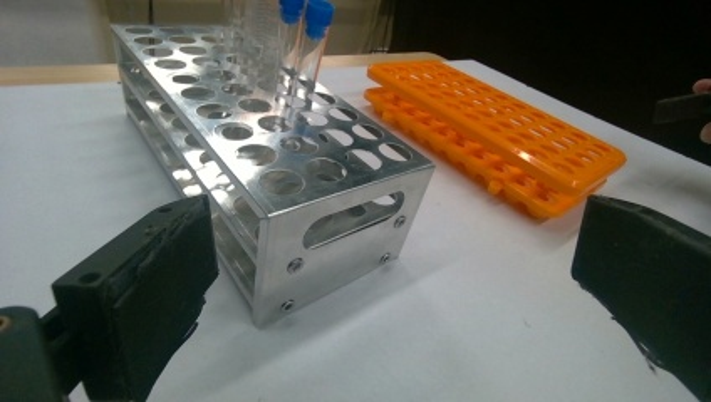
Along the camera's viewing axis, the spot at [394, 156] is 20.7 cm out.
distance from the spot at [319, 369] to the spot at [433, 260] is roughly 10.9 cm
From the viewpoint of this photo, the spot at [140, 292] is 6.1 cm away.
